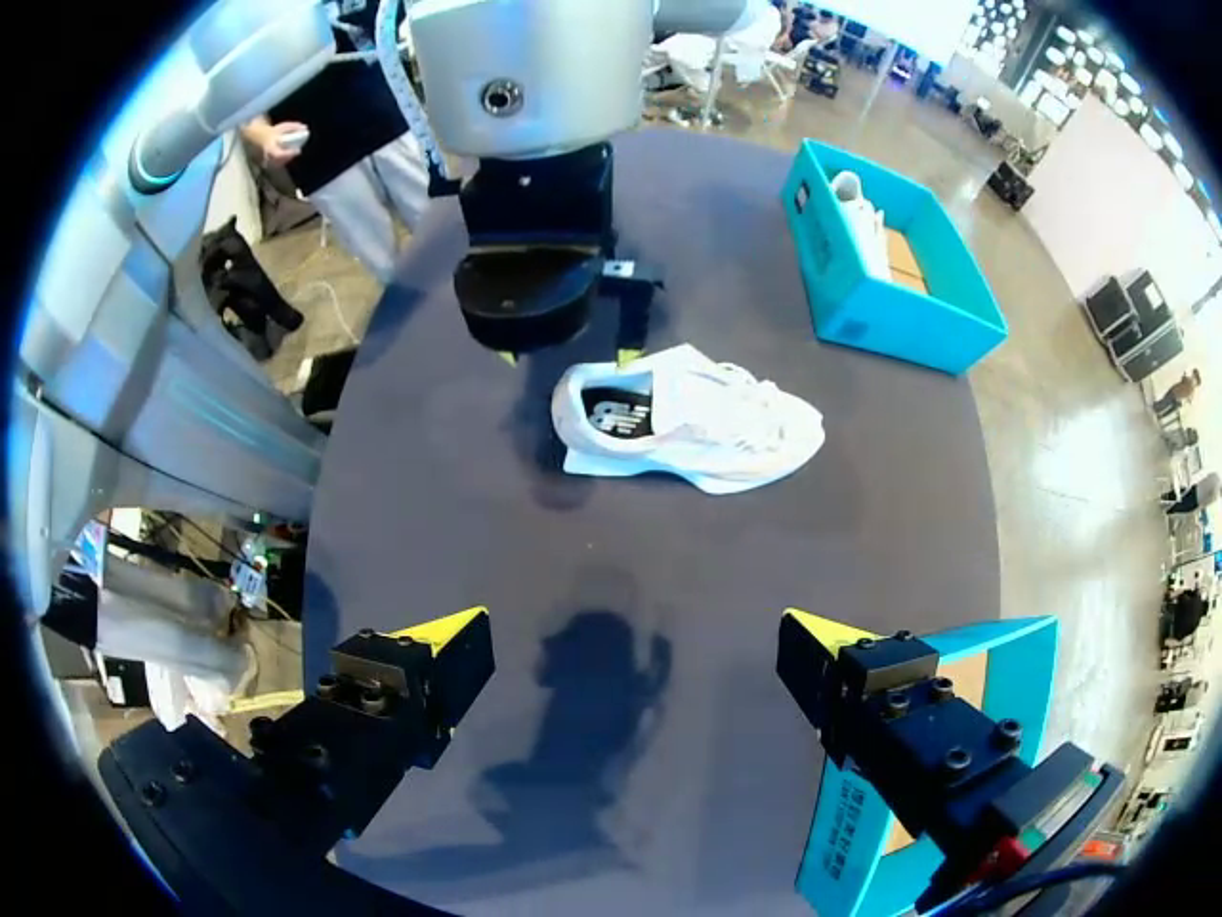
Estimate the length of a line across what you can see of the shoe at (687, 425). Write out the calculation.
True size ≈ 12.1 cm
Edges: (680, 475), (698, 351)
Apparent size = sqrt((698 - 680)^2 + (475 - 351)^2) = 125 px
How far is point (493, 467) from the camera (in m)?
0.420
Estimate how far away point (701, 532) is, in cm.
41.6
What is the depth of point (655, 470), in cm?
43.1
